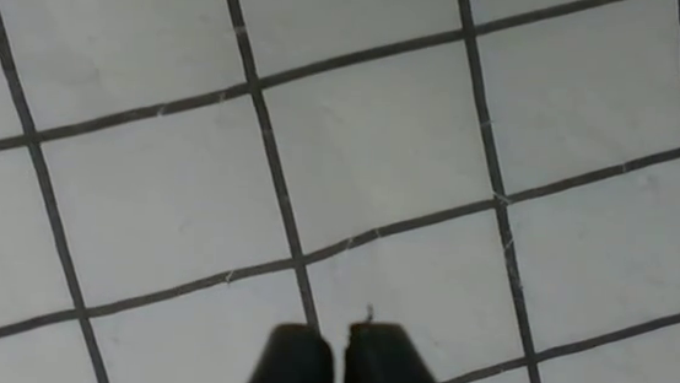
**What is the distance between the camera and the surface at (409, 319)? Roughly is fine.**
Maybe 25 centimetres.

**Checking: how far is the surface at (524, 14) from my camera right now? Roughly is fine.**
I'd say 23 centimetres.

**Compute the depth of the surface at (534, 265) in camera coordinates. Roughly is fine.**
About 25 centimetres from the camera.

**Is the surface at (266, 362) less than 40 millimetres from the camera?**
no

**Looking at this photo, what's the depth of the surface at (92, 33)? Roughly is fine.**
The camera is 22 centimetres from the surface at (92, 33).

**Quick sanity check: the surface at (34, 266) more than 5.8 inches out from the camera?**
yes

